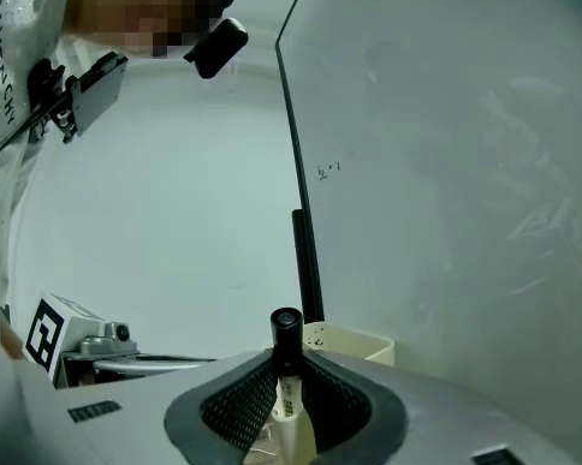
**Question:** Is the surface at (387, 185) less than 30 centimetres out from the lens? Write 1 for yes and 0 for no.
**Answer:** 1

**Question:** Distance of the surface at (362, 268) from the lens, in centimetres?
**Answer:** 16.9 centimetres

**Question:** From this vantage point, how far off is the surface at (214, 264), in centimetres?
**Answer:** 115.9 centimetres

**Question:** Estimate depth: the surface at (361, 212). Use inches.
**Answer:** 6.9 inches

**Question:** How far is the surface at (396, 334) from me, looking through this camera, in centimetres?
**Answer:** 12.4 centimetres

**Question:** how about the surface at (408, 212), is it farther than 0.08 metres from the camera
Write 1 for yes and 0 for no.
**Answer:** 1

